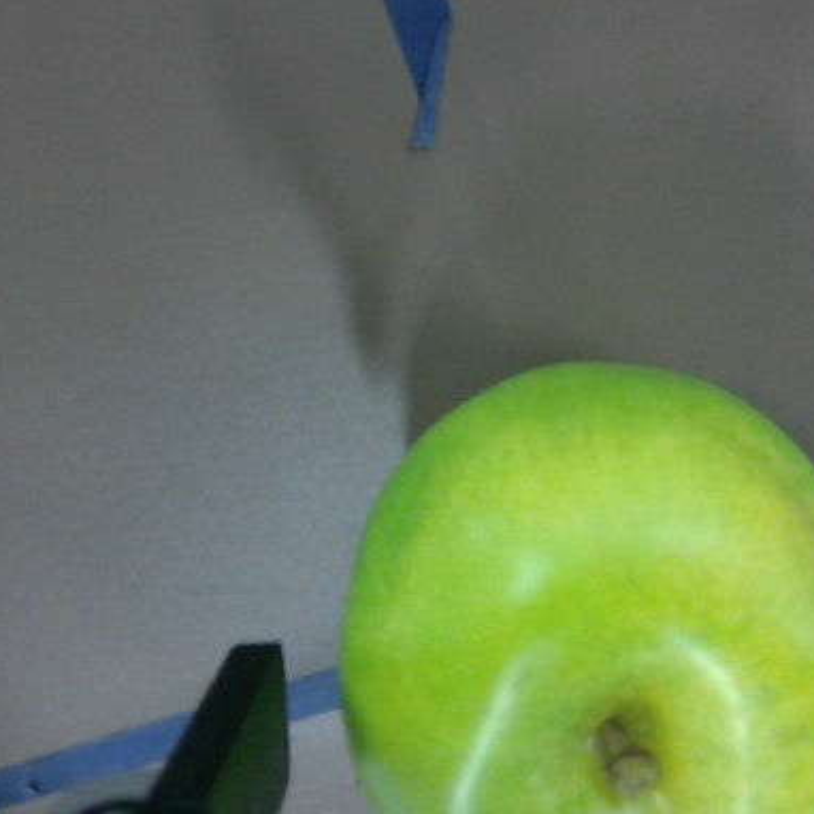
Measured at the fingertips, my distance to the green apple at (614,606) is 3.4 centimeters.
